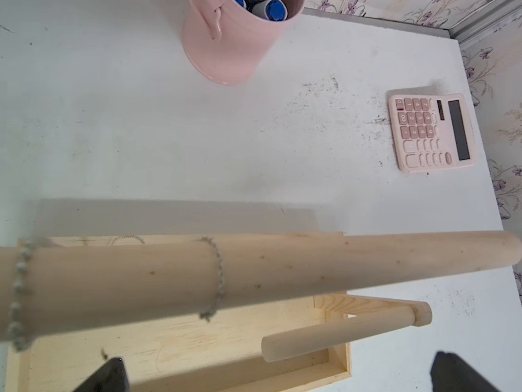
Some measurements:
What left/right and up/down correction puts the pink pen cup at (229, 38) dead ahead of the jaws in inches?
left 2.0 and up 3.0
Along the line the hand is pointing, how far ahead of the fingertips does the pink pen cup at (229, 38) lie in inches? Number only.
10.1
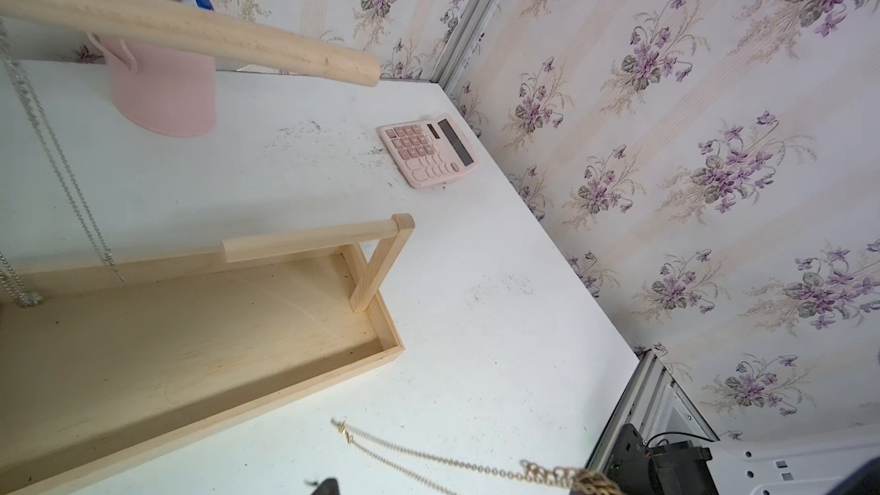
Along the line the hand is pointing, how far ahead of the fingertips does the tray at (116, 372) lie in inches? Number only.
6.1
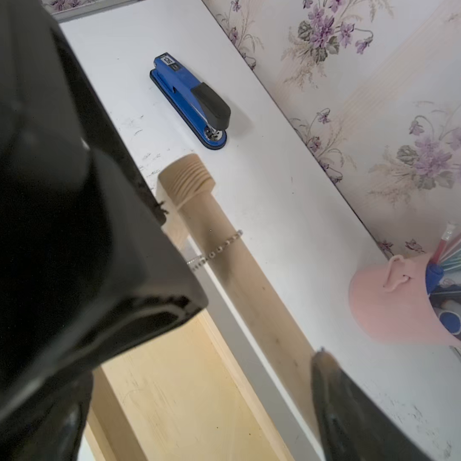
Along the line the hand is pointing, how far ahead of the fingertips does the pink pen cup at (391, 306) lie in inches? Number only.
7.1
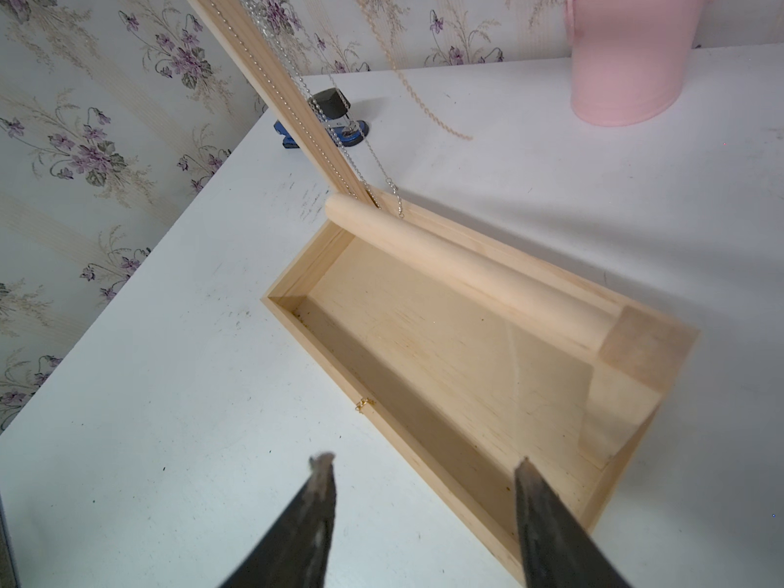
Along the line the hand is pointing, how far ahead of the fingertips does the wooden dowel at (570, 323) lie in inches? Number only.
0.6
